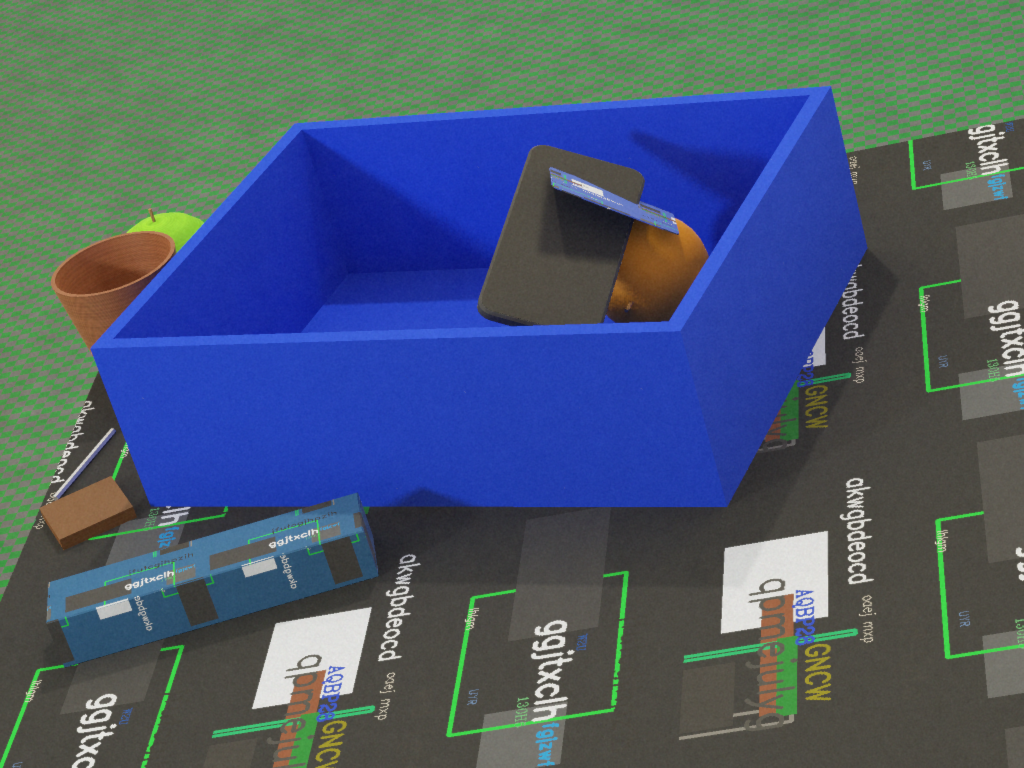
Operator: Tell me whether the spot at (101, 278) is closer to the camera than the box near (211, 580).
Robot: No
Operator: Let me check the distance from the tile near (87, 512) to the box near (211, 580).
Robot: Measured in 3D, the distance from the tile near (87, 512) to the box near (211, 580) is 0.19 meters.
Operator: what is distance of the spot at (182, 615) to the camera
Robot: The spot at (182, 615) sits 1.67 meters from the camera.
Operator: Estimate the distance that separates the card near (613, 201) and the spot at (715, 367).
Robot: A straight line from the card near (613, 201) to the spot at (715, 367) would be 0.20 meters long.
Operator: Which one is farther, camera-wise: the card near (613, 201) or the spot at (636, 45)?
Robot: From the camera's viewpoint, the farther of the card near (613, 201) and the spot at (636, 45) is the spot at (636, 45).
Operator: Please estimate how far the spot at (101, 278) lies from the spot at (641, 334).
Robot: As the crow flies, the spot at (101, 278) to the spot at (641, 334) is 0.53 meters.
